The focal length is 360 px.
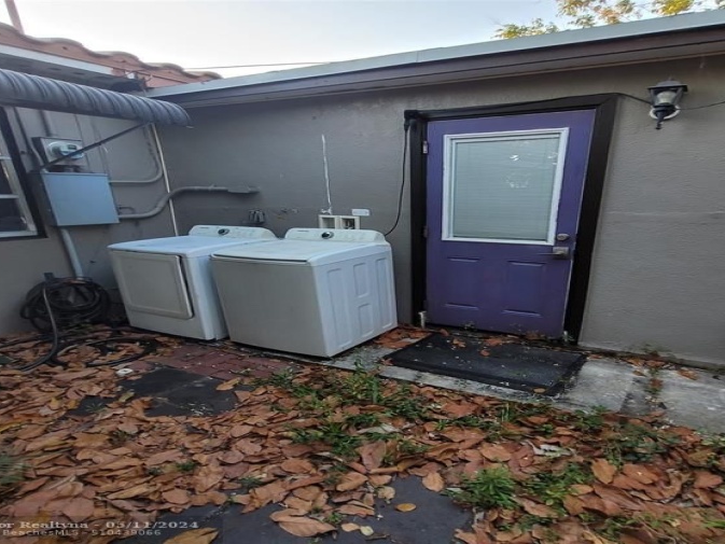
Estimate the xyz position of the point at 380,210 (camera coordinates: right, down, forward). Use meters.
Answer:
(0.21, -0.59, 3.48)

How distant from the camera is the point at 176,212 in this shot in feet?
15.6

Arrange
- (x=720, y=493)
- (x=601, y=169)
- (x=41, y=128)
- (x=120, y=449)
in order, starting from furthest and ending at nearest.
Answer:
1. (x=41, y=128)
2. (x=601, y=169)
3. (x=120, y=449)
4. (x=720, y=493)

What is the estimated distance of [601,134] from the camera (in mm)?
2377

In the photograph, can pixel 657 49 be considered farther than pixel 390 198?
No

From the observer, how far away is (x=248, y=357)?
124 inches

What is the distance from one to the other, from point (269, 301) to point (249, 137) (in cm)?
200

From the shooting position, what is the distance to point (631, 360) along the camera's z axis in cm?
253

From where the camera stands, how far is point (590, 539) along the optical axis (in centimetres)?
119

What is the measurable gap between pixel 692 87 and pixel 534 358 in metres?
2.13

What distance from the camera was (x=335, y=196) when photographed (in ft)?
12.1

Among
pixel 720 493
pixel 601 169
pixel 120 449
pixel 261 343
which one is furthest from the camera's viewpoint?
pixel 261 343

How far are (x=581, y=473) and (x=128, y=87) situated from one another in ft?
17.0

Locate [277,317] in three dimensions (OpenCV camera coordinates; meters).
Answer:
(-0.63, 0.35, 2.96)

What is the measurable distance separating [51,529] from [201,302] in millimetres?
1966

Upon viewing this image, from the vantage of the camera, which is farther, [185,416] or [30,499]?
[185,416]

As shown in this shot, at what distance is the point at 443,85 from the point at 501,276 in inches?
65.8

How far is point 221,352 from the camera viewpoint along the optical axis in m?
3.27

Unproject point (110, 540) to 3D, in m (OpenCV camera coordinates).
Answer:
(-0.88, 0.97, 1.47)

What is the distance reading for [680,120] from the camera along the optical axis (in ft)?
7.02

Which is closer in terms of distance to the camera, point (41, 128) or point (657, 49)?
point (657, 49)

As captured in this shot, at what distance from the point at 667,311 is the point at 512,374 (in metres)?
1.28

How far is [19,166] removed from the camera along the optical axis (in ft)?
12.3
